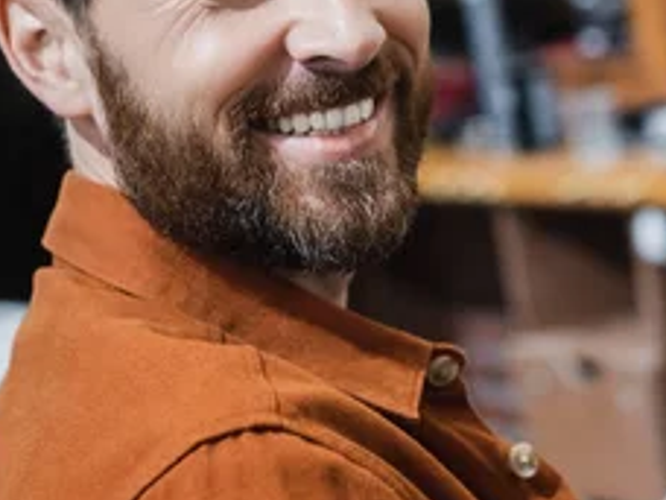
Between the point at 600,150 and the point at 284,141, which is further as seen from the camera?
the point at 600,150

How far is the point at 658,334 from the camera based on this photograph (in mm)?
3028

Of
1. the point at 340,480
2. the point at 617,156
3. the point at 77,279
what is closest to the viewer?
the point at 340,480

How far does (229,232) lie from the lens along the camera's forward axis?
110 centimetres

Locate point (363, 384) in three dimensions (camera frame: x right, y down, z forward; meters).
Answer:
(0.02, 0.08, 1.11)

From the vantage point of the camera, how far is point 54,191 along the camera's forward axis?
1.32 m

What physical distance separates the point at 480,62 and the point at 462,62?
34 cm

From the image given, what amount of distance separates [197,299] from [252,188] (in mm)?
76

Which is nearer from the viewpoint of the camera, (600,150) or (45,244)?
(45,244)

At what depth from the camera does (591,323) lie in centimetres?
339

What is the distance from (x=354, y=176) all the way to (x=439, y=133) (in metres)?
2.89

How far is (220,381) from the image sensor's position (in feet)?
3.25

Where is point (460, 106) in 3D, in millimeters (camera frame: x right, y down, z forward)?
(281, -317, 3988)

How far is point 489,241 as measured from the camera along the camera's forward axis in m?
4.16

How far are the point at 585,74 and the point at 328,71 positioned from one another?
296cm

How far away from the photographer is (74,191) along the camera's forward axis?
1178 mm

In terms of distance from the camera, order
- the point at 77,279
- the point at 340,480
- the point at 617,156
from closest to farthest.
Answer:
the point at 340,480 < the point at 77,279 < the point at 617,156

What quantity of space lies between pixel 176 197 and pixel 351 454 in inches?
8.2

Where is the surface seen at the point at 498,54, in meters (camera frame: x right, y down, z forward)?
(0.34, -0.40, 3.68)

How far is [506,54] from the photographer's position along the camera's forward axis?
149 inches

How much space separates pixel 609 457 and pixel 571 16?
1.43 m

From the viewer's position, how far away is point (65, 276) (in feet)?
3.79
